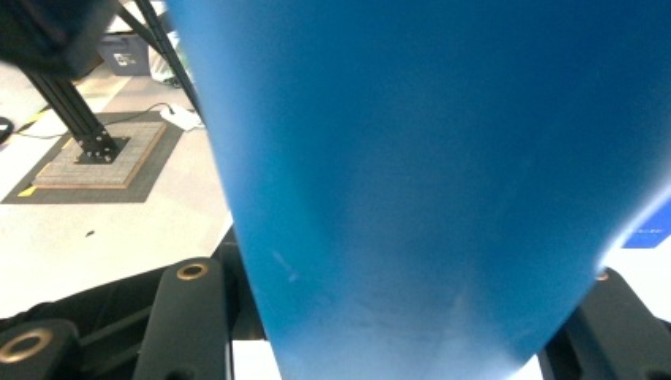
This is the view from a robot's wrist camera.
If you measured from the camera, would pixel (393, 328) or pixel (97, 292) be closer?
pixel (393, 328)

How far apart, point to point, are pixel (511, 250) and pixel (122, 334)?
7.3 centimeters

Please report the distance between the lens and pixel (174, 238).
127.7 centimeters

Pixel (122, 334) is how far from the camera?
6.8 centimeters

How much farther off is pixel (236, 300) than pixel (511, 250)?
3.2 centimeters

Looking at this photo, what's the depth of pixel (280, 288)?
6.4 centimeters

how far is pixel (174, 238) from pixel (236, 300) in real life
133.5 centimeters

